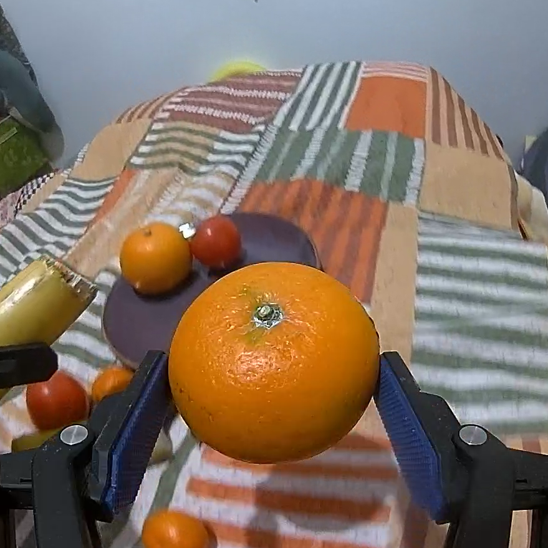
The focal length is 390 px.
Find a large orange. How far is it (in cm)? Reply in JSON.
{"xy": [274, 360], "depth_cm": 9.0}
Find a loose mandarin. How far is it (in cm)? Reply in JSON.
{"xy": [177, 539], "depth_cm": 15.2}
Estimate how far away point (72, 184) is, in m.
0.536
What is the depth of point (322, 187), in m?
0.419
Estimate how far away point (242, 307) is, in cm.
10.1
